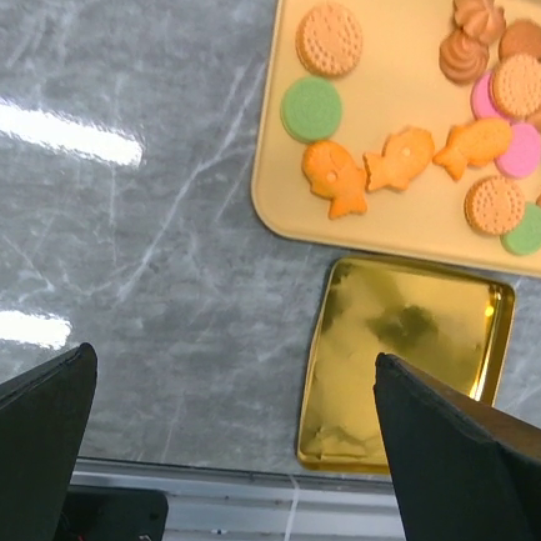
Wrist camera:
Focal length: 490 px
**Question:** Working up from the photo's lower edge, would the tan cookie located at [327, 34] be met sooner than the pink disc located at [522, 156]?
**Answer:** no

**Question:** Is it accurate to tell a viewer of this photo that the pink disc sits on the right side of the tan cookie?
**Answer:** yes

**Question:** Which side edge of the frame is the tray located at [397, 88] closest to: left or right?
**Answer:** right

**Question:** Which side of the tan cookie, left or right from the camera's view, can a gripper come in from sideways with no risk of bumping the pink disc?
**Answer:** left

